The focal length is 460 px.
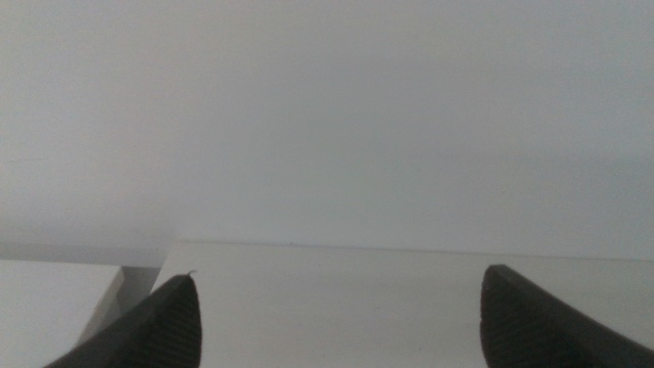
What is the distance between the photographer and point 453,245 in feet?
2.307

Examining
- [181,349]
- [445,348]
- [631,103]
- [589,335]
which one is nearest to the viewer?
[589,335]

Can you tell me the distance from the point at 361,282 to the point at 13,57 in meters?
0.515

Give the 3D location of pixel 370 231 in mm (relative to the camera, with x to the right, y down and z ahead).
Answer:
(57, 68, 690)

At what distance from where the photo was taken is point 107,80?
571 mm

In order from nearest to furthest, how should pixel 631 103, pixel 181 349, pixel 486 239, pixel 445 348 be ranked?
pixel 181 349 < pixel 445 348 < pixel 631 103 < pixel 486 239

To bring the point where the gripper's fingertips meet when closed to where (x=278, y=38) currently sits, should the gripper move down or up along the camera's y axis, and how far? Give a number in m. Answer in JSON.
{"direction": "up", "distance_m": 0.203}

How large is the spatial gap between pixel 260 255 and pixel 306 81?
0.259 m

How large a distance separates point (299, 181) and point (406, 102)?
0.180 m

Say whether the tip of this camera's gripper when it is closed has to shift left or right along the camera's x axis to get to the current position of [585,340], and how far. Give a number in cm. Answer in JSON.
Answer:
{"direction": "right", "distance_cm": 4.0}

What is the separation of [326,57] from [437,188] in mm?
241

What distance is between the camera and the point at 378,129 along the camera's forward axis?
60.3 centimetres

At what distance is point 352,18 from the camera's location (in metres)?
0.535

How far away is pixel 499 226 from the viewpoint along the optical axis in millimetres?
683

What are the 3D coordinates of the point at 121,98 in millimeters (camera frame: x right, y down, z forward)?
(-264, -110, 583)

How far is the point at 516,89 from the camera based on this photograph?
575 millimetres

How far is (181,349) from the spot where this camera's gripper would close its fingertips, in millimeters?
41

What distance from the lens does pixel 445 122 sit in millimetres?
598

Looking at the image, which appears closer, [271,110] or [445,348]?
[445,348]

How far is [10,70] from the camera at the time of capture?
1.853 ft

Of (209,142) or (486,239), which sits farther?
(486,239)

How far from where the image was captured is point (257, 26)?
53.9cm

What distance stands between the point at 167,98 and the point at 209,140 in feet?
0.241

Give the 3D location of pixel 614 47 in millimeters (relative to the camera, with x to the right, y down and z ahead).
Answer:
(333, -164, 546)

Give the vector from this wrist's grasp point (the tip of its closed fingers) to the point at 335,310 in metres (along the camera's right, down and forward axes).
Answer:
(0.001, 0.128, 0.466)

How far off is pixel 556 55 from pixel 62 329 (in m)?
0.666
